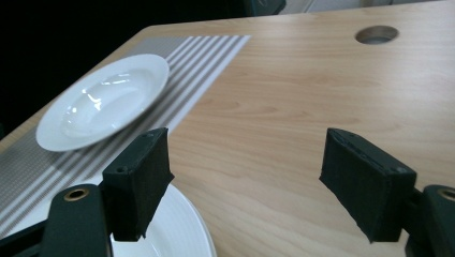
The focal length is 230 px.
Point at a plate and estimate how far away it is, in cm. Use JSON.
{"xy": [111, 95], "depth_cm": 39.7}
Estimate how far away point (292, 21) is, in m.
0.406
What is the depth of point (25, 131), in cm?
42.5
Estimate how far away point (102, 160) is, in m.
0.300
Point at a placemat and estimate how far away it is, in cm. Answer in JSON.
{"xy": [40, 171], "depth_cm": 32.2}
